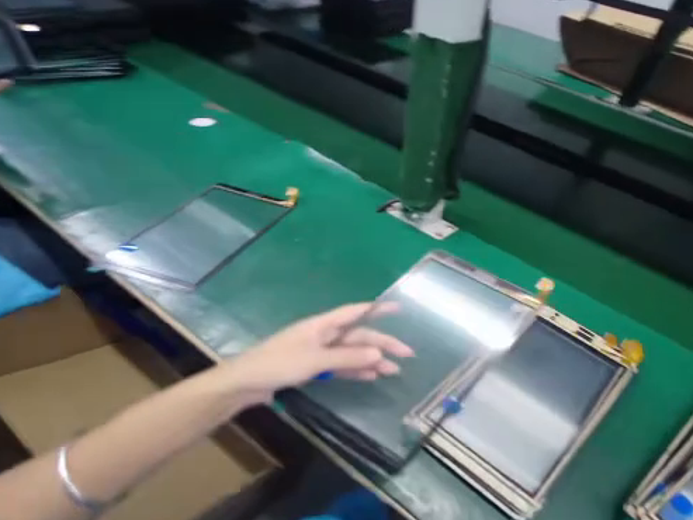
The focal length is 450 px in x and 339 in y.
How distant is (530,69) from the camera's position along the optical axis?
40.47 inches

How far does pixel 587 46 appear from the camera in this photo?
35.57 inches

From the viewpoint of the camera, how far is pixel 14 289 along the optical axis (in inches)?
30.48

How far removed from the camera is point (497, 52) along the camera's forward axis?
1070mm

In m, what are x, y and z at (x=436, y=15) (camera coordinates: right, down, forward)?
(0.069, -0.254, 0.328)

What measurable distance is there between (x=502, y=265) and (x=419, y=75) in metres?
0.29

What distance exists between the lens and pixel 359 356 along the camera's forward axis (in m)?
0.36

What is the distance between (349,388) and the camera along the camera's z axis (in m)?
0.44

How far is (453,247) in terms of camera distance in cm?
56.1

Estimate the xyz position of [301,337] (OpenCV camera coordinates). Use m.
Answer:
(-0.031, 0.079, 0.373)

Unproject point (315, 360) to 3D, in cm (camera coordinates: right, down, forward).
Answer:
(-1.9, 9.8, 35.5)

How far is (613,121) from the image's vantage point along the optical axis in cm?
88.1

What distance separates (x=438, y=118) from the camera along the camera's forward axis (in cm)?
40.7
